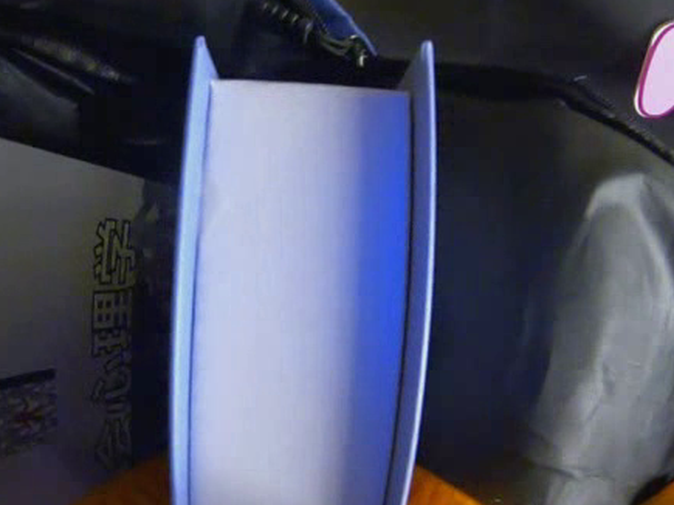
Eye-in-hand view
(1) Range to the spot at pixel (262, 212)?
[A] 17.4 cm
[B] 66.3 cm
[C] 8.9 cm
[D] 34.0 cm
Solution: C
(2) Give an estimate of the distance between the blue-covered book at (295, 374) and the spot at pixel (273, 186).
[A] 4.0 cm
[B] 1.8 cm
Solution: A
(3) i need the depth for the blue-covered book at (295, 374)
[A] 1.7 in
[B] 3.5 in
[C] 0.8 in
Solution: B
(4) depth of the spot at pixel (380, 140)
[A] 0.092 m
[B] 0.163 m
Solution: A
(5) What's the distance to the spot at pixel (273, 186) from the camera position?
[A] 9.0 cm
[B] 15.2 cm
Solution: A
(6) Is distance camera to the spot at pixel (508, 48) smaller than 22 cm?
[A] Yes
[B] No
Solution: B
